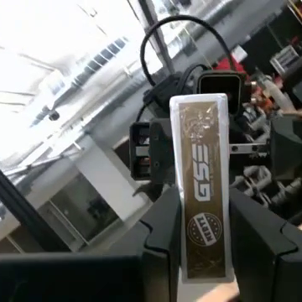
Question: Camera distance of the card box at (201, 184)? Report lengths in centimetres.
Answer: I'd say 9.2 centimetres.

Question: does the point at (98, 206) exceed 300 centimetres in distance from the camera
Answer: yes

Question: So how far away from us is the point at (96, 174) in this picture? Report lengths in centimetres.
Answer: 478.7 centimetres, roughly.

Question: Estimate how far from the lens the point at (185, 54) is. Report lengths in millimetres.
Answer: I'd estimate 4422 millimetres.

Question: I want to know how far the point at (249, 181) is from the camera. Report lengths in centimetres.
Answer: It's about 215.5 centimetres away.

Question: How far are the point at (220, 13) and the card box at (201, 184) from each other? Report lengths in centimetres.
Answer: ~470.6 centimetres

